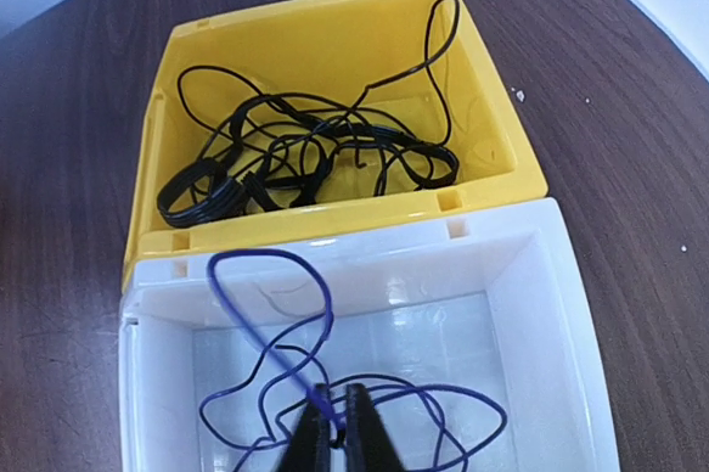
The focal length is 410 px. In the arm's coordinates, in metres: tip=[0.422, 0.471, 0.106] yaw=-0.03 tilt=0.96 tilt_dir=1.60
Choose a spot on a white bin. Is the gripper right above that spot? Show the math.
White bin: pixel (470, 301)
Spot straight below the gripper: (338, 403)
Gap right in the picture ≈ 0.055 m
Gap up in the picture ≈ 0.045 m
Picture right, in the arm's axes = (cos(yaw), sin(yaw)) = (cos(-0.03), sin(-0.03)) = (1.000, -0.030)
Picture up, in the arm's axes = (-sin(yaw), cos(yaw)) = (0.030, 1.000)
Move = gap right · picture right + gap up · picture up = 0.055 · (1.000, -0.030) + 0.045 · (0.030, 1.000) = (0.056, 0.043) m
Target = tip + move = (0.422, 0.471) + (0.056, 0.043) = (0.478, 0.514) m
Distance to move = √(0.056² + 0.043²) = 0.071 m
Lined up (within 0.02 m)? 0.071 ≥ 0.02, so no
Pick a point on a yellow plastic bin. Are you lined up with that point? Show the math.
Yellow plastic bin: pixel (327, 45)
Spot straight below the gripper: (338, 403)
Gap right in the picture ≈ -0.005 m
Gap up in the picture ≈ 0.162 m
Picture right, in the arm's axes = (cos(yaw), sin(yaw)) = (cos(-0.03), sin(-0.03)) = (1.000, -0.030)
Picture up, in the arm's axes = (-sin(yaw), cos(yaw)) = (0.030, 1.000)
Move = gap right · picture right + gap up · picture up = -0.005 · (1.000, -0.030) + 0.162 · (0.030, 1.000) = (0.000, 0.162) m
Target = tip + move = (0.422, 0.471) + (0.000, 0.162) = (0.422, 0.633) m
Distance to move = √(0.000² + 0.162²) = 0.162 m
Lined up (within 0.02 m)? 0.162 ≥ 0.02, so no
